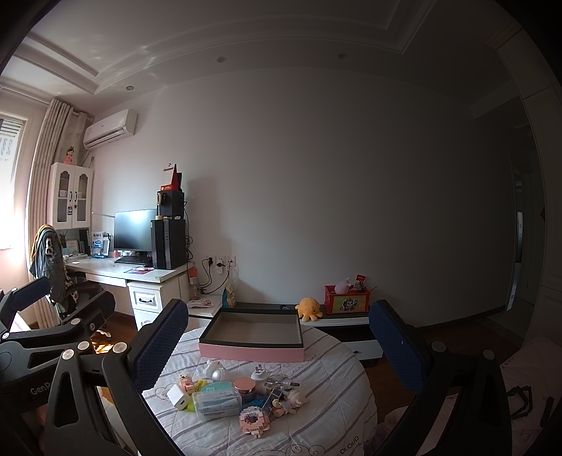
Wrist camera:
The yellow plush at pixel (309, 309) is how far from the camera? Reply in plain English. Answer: It's 1.44 m away.
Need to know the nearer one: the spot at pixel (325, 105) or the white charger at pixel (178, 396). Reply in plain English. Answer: It's the white charger at pixel (178, 396).
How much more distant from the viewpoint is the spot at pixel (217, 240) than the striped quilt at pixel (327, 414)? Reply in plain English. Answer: Approximately 1.44 m.
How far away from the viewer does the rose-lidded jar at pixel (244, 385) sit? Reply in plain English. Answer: The camera is 0.36 m from the rose-lidded jar at pixel (244, 385).
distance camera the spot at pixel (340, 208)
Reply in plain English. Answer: It's 1.69 m away.
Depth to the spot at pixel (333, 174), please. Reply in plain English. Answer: It's about 1.68 m away.
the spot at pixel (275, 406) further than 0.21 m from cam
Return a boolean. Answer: True
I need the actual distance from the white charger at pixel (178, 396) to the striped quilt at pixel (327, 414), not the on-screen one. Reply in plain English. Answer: The distance is about 0.29 m.
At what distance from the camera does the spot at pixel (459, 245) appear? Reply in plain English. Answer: Roughly 1.63 m.
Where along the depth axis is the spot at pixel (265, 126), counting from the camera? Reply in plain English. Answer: Looks like 1.68 m.
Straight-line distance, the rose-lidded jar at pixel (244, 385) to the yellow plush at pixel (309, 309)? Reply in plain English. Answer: Estimated: 1.14 m.
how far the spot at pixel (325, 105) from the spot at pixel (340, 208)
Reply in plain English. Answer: The distance is about 0.96 m.
